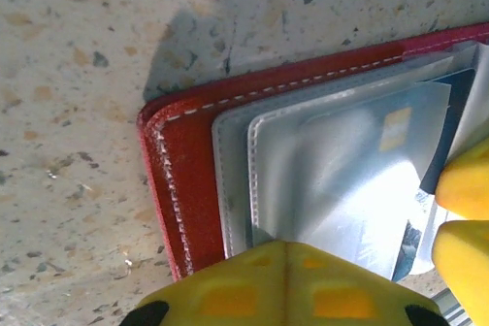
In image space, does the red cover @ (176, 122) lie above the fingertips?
Yes.

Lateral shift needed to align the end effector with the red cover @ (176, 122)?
1.9 centimetres left.

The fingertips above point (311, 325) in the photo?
Yes.

